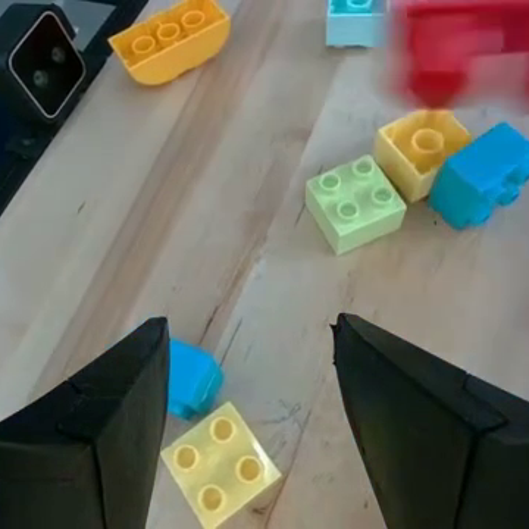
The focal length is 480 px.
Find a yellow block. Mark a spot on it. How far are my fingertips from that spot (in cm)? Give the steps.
Where the fingertips would meet: pixel (263, 344), depth: about 10.9 cm
Yellow block: pixel (219, 463), depth: about 16.7 cm
Ahead = object depth - fingertip depth = 16.7 - 10.9 = 5.8 cm
Right of the fingertips: about -1.0 cm
Down from the fingertips: about 5.2 cm
Total distance = sqrt(ahead^2 + right^2 + down^2) = sqrt(5.8^2 + (-1.0)^2 + 5.2^2) = 7.9 cm
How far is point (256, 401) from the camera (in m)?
0.193
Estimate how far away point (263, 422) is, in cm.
18.9
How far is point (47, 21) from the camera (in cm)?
24.8
